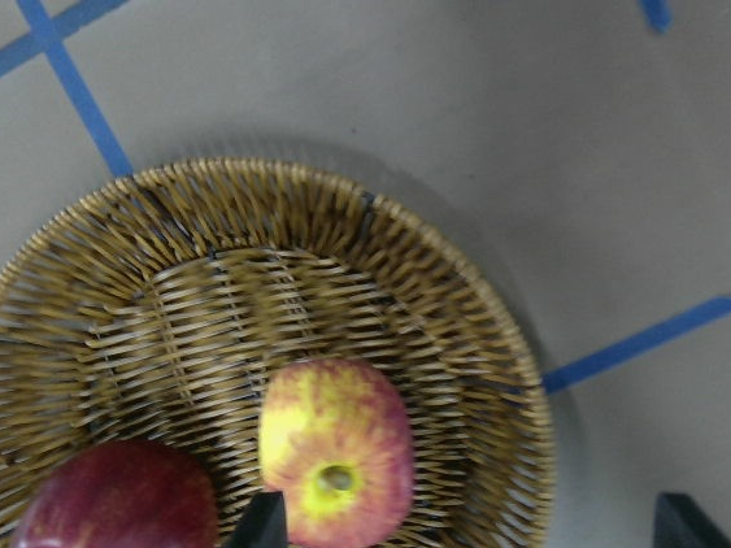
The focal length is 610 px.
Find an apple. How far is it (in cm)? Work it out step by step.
Location: (335, 435)
Edge pixels: (260, 461), (412, 449)
Span in the image = sqrt((412 - 260)**2 + (461 - 449)**2) = 152 px
Physical span ~ 6.1 cm
Depth = focal length * physical span / span in the image = 610 * 6.1 / 152 = 24.5 cm
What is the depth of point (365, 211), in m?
0.24
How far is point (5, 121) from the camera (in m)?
0.27
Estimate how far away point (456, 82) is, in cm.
26.4
